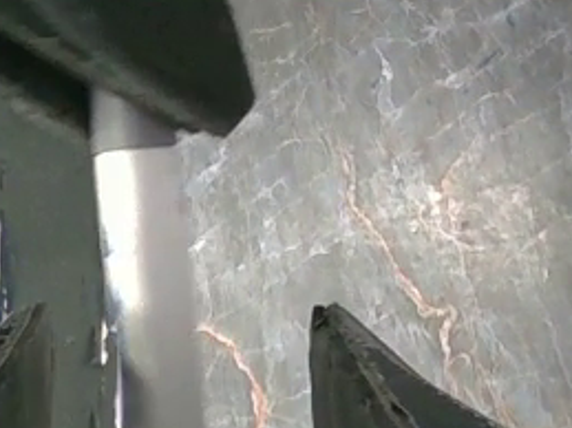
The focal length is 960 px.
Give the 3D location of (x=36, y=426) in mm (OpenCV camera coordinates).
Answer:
(-34, 29, 128)

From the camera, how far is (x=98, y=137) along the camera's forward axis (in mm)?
136

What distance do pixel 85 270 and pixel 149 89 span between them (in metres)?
0.23

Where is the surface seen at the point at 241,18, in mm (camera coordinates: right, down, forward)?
(-16, -68, 332)

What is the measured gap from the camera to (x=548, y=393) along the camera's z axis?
25.8 centimetres

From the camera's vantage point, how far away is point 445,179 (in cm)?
28.4

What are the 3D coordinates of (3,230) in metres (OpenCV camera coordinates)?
(-0.112, 0.007, 0.369)

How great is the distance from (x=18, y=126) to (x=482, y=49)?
0.19m

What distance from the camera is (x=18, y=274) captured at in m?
0.36

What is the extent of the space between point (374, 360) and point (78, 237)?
0.25 metres

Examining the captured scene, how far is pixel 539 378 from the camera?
26.0 centimetres

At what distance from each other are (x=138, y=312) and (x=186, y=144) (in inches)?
8.02

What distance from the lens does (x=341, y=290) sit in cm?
29.3

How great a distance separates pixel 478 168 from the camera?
10.99 inches

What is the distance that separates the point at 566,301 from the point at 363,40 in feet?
0.34

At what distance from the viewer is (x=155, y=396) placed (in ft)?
0.44

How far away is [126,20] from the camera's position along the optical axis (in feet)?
0.39
